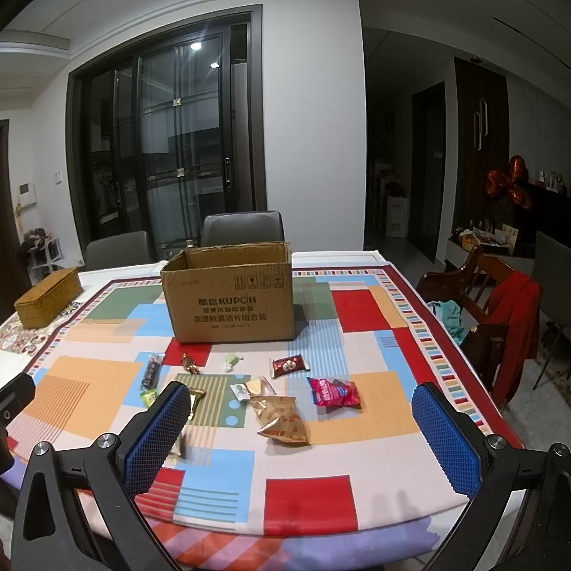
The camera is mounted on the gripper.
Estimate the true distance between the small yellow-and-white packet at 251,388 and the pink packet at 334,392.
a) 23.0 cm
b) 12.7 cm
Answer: b)
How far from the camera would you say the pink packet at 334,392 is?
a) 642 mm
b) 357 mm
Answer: b)
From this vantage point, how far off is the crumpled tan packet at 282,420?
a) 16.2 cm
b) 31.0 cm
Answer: b)
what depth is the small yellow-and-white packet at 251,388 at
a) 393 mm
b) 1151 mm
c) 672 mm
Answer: a)
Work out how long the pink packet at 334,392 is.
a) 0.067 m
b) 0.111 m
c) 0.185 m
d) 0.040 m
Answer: a)
